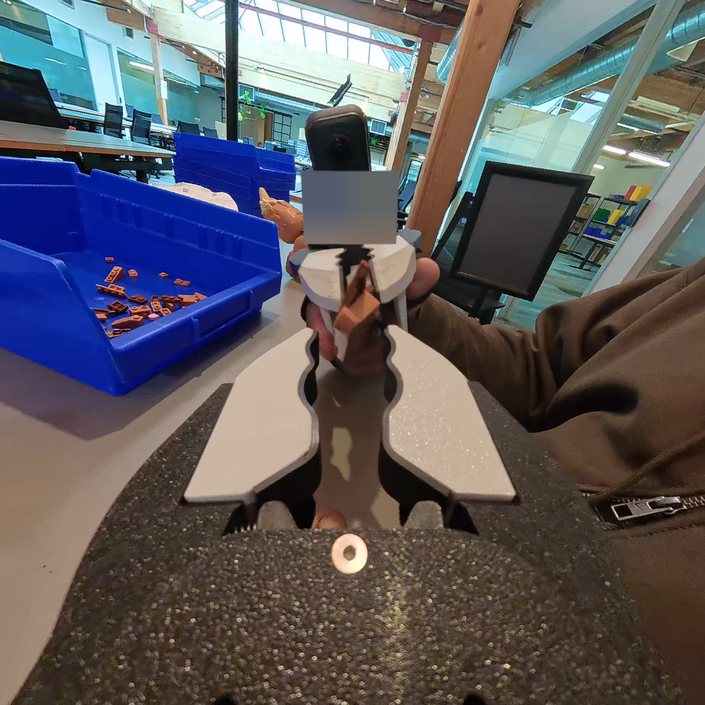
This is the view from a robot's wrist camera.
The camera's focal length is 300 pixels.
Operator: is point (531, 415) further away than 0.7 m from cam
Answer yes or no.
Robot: no
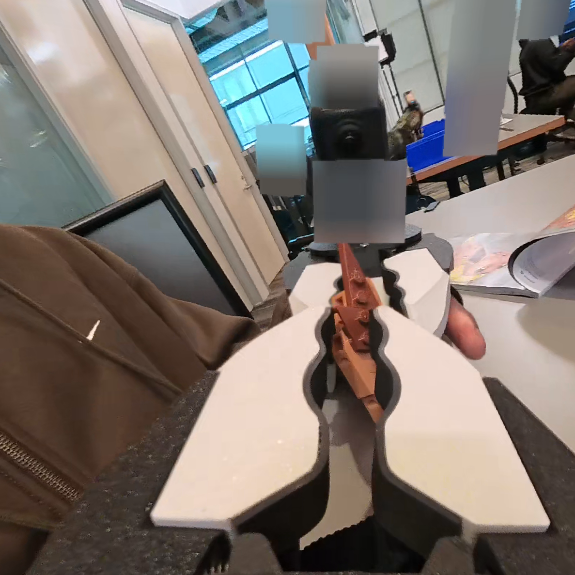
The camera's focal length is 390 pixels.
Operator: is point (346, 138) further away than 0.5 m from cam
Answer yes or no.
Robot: no
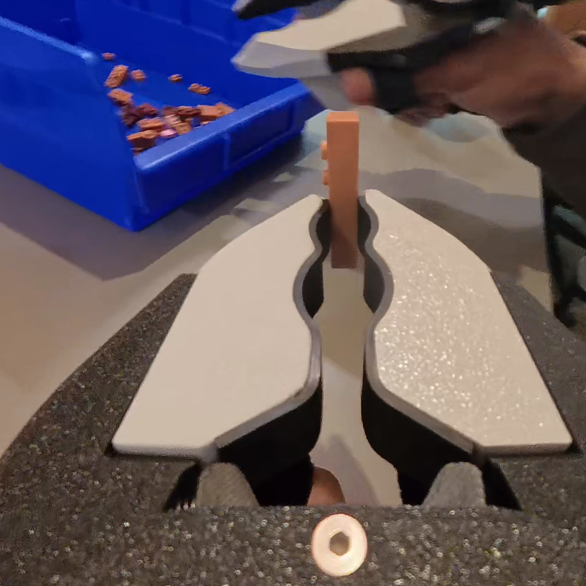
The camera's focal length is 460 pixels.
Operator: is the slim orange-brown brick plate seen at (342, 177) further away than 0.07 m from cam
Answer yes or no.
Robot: yes
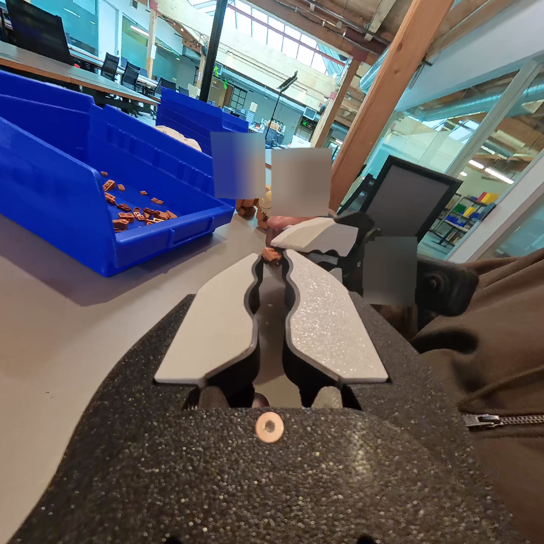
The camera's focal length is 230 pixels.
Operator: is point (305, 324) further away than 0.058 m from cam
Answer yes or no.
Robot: yes
